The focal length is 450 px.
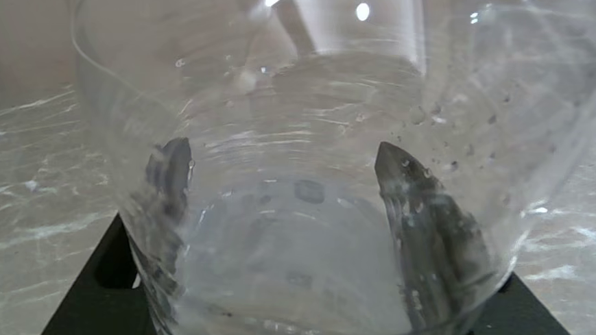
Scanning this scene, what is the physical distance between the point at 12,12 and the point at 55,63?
4.9 centimetres

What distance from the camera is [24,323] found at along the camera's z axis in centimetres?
19.3

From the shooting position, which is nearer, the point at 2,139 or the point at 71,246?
the point at 71,246

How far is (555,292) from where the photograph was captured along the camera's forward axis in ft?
0.687

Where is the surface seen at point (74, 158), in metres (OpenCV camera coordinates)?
(-0.160, -0.006, 0.303)

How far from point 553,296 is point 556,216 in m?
0.058

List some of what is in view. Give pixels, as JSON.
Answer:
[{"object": "bottle", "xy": [341, 94]}]

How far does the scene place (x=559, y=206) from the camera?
0.256 meters

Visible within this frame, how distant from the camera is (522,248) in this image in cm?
23.0

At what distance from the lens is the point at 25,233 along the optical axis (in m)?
0.242

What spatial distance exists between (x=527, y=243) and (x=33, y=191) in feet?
0.946

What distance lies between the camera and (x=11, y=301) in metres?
0.203

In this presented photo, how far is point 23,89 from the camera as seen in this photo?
351 millimetres

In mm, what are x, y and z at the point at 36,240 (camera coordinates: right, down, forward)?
(-149, 42, 237)

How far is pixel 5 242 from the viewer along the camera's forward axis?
0.773ft

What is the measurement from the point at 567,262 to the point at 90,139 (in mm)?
307
